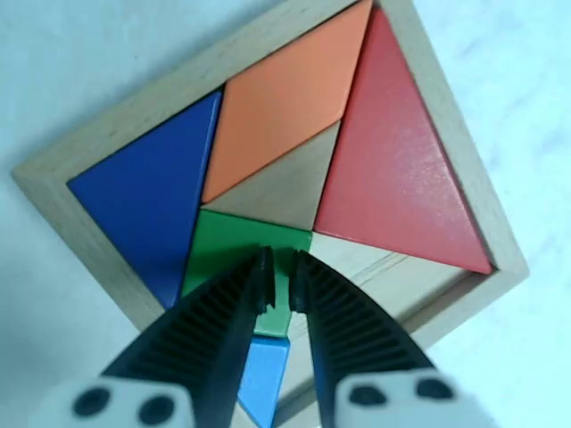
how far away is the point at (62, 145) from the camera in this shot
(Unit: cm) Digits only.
10.7
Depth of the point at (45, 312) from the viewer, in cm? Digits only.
12.2
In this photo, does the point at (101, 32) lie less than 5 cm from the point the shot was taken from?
No
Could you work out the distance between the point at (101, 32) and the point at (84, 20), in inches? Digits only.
0.2
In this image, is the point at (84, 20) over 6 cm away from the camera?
Yes
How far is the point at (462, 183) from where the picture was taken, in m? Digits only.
0.135
